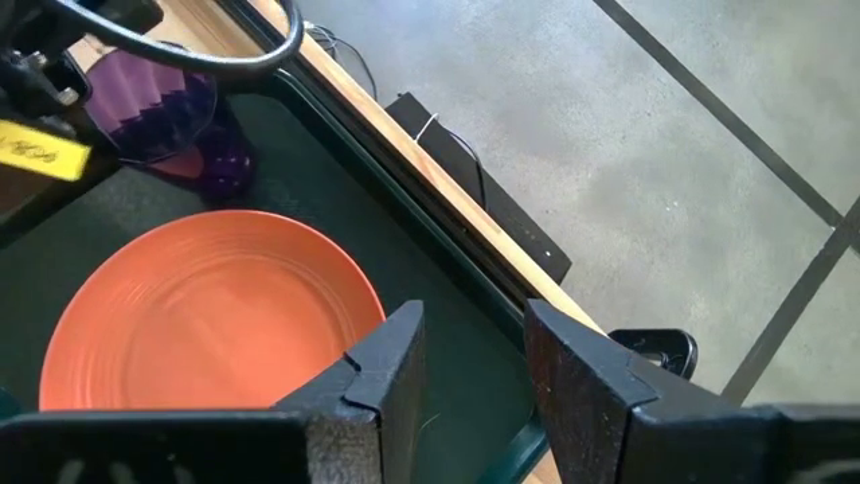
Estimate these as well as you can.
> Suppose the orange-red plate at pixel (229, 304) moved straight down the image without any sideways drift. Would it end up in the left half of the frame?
yes
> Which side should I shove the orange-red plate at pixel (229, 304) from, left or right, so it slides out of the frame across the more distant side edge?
left
